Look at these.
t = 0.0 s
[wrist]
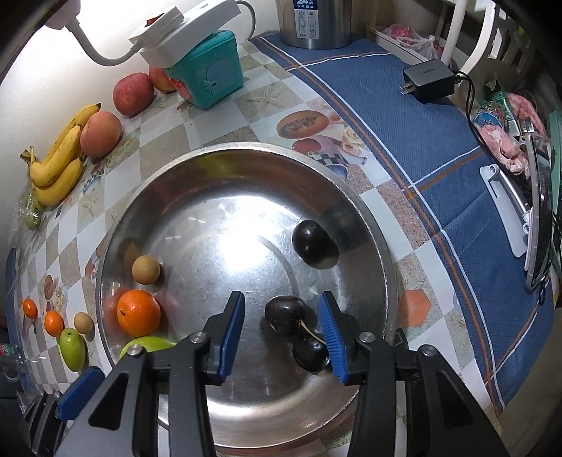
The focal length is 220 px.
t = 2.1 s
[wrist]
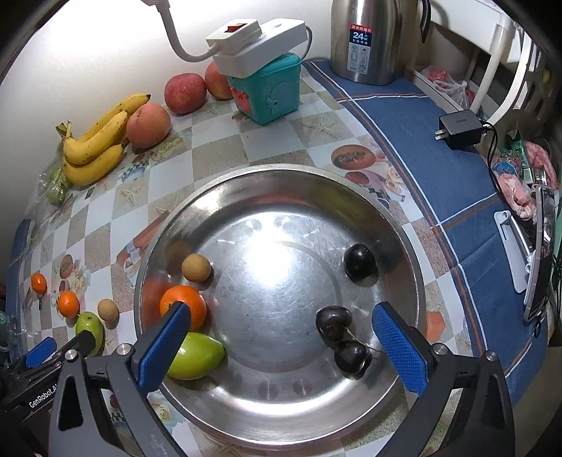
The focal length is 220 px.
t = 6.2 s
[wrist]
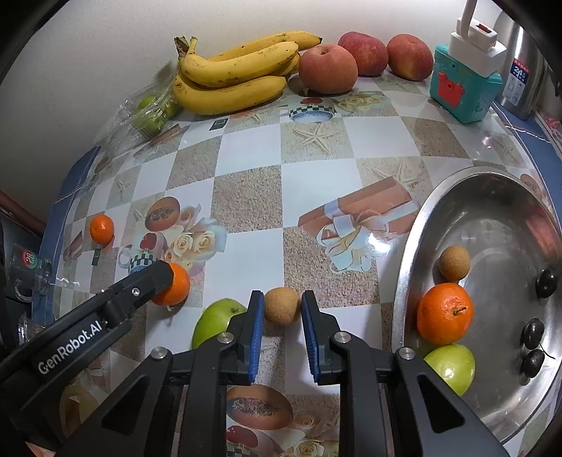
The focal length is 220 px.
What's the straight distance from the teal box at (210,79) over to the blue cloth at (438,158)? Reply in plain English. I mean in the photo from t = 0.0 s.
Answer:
It's about 10.3 in.
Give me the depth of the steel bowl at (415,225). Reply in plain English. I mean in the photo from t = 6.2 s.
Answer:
About 4.4 in from the camera.
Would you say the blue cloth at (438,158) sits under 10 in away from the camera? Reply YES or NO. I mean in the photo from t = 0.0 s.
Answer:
YES
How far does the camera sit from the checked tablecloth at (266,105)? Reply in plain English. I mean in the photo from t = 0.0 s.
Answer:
The camera is 8.1 in from the checked tablecloth at (266,105).
